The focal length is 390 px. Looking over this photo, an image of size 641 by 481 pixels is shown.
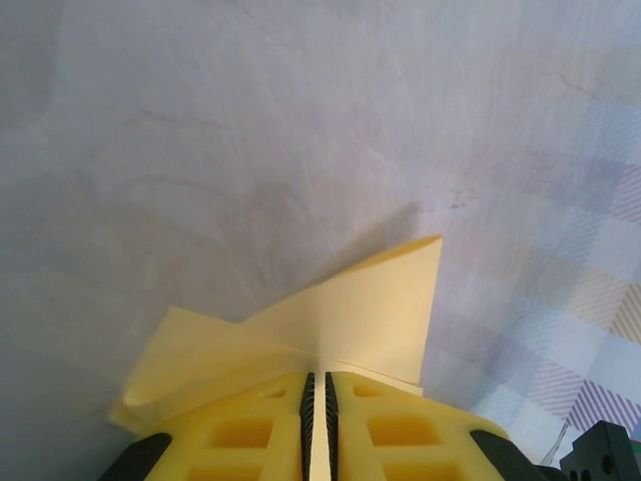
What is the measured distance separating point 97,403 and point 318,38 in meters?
0.066

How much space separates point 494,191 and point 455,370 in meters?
0.078

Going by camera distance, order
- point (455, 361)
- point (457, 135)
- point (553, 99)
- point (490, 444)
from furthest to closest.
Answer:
point (455, 361)
point (553, 99)
point (457, 135)
point (490, 444)

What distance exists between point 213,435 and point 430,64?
0.277 feet

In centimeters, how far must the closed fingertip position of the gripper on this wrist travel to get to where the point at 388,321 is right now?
2.9

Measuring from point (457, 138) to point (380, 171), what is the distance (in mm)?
31

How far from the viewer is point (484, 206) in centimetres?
12.8

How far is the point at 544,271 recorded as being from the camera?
0.681ft

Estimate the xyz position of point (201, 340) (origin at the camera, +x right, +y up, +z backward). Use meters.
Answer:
(-0.019, -0.017, -0.068)

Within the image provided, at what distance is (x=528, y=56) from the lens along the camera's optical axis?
11.3 cm

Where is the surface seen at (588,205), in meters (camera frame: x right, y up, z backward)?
(0.159, 0.021, -0.226)

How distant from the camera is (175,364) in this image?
0.216 ft

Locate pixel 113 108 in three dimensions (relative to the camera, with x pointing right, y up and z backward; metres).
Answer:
(-0.024, 0.016, -0.047)

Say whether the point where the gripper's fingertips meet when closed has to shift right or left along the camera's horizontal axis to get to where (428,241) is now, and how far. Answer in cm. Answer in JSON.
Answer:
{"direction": "right", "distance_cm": 3.1}

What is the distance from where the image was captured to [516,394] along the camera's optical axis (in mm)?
269

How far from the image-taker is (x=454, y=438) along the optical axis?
0.199 ft

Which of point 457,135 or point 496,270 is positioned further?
point 496,270

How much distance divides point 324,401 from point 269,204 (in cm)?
5.9

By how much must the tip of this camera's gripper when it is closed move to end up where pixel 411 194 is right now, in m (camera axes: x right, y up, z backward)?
(0.023, 0.047, -0.003)

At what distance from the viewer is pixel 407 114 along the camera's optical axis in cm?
8.5

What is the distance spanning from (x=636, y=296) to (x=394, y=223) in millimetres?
665

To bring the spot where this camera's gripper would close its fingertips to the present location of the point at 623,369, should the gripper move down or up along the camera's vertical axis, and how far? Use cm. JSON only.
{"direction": "down", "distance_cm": 15.5}

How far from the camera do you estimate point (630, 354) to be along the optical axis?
1.895ft

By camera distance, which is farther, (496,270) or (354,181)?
(496,270)

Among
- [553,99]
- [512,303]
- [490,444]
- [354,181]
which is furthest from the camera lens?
[512,303]

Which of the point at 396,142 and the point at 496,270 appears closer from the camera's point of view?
the point at 396,142

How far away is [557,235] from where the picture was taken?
7.87 inches
